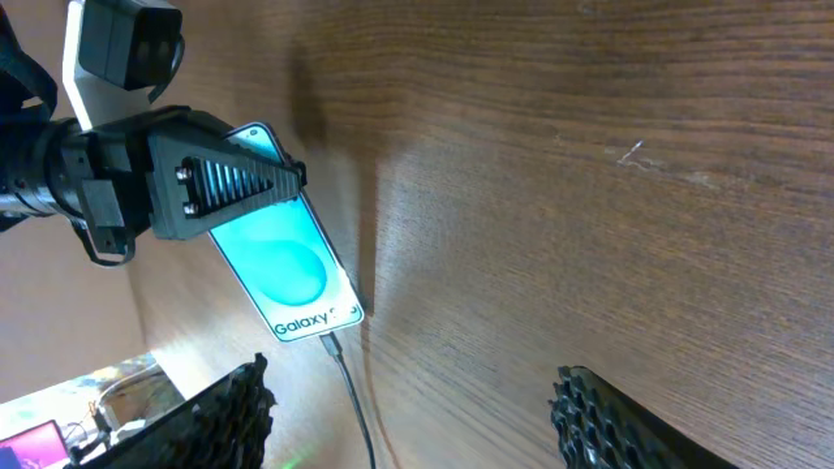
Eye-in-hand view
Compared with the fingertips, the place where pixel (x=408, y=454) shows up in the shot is lower.
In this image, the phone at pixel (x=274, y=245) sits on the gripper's left.
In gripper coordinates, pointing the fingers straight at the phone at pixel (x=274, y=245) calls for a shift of 9.2 centimeters to the left and 5.1 centimeters down.
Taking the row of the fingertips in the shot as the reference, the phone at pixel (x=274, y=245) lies above it.
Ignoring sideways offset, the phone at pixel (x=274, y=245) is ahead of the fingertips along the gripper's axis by 17.5 centimeters.
